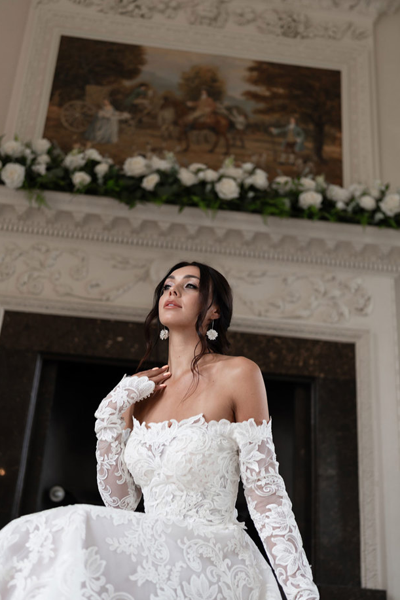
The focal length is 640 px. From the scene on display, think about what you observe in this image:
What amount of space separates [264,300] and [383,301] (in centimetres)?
106

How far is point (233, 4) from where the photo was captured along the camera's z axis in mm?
6808

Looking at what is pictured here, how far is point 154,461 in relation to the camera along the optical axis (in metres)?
2.36

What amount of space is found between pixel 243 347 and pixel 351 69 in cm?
333

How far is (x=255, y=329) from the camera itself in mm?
5433

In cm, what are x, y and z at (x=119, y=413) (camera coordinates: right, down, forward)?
(-33, 46, 258)

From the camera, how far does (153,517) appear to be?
191 centimetres

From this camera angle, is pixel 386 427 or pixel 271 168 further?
pixel 271 168

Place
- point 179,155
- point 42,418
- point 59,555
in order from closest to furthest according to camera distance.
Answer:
1. point 59,555
2. point 42,418
3. point 179,155

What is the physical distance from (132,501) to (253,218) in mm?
3232

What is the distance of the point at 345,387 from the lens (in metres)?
5.29

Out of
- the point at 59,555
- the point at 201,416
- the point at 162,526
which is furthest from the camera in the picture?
the point at 201,416

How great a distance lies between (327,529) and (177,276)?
9.64 ft

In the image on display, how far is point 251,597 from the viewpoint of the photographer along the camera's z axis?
190 centimetres

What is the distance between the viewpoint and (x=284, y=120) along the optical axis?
636cm

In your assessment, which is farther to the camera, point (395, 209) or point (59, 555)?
point (395, 209)

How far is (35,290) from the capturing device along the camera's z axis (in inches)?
210

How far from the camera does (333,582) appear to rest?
4.68 metres

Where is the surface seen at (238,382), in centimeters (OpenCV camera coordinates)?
(15, 32, 244)

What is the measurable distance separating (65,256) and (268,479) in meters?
3.72

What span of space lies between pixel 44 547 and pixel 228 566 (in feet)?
1.97

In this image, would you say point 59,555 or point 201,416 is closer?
point 59,555

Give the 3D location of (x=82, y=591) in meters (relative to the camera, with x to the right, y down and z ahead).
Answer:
(-0.29, 0.71, 1.54)
